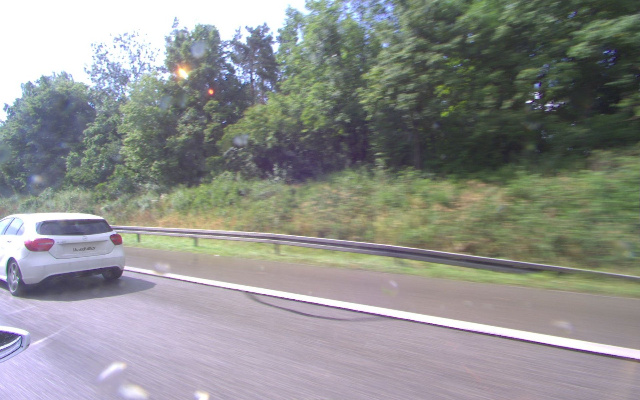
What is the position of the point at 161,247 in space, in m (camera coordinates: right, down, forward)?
(-6.29, 1.56, 12.97)

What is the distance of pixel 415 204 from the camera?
12228 mm

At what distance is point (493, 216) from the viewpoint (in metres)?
10.2

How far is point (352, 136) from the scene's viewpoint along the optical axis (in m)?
20.9

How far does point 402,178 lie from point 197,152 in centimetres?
1629

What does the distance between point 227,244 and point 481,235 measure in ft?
32.9

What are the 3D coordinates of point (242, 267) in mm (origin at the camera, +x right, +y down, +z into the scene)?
(-2020, 1544, 8522)

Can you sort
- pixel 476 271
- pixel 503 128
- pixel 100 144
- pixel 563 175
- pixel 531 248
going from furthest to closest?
pixel 100 144 → pixel 503 128 → pixel 563 175 → pixel 531 248 → pixel 476 271

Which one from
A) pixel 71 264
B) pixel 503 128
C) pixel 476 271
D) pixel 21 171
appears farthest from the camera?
pixel 21 171

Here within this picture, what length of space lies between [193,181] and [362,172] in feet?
43.9

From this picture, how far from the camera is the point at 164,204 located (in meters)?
21.6

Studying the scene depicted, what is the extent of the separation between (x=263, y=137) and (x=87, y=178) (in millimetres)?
20232

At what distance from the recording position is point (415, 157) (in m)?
16.3

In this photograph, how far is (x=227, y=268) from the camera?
27.7 feet

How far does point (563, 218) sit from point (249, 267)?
8.64 meters

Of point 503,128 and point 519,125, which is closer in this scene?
point 503,128

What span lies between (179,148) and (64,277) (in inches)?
745

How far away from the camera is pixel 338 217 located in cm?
1276

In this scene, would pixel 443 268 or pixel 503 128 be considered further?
pixel 503 128

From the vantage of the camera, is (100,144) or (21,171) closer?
(100,144)

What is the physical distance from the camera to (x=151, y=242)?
1446 centimetres

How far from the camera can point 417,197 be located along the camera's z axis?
12.5 meters

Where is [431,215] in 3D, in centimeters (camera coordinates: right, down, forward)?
(392, 33, 1156)
